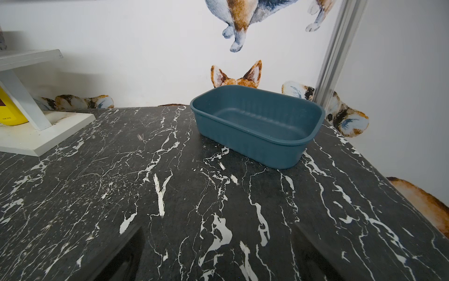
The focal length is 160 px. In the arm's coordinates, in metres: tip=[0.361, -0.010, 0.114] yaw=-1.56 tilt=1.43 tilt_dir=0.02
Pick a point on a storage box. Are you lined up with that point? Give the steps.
Storage box: pixel (257, 123)
Spot straight below the gripper: below the image
Gap right in the image ~ 0.088 m
Gap up in the image ~ 0.289 m
Image right, in the arm's axes = (cos(yaw), sin(yaw)) = (cos(-1.56), sin(-1.56)) = (0.011, -1.000)
Image up, in the arm's axes = (-sin(yaw), cos(yaw)) = (1.000, 0.011)
Move = gap right * image right + gap up * image up = 0.088 * (0.011, -1.000) + 0.289 * (1.000, 0.011) = (0.290, -0.085) m
New position = tip + move = (0.361, -0.010) + (0.290, -0.085) = (0.651, -0.095) m
Distance to move = sqrt(0.290**2 + (-0.085)**2) = 0.302 m
Lined up (within 0.02 m)? 0.302 >= 0.02, so no
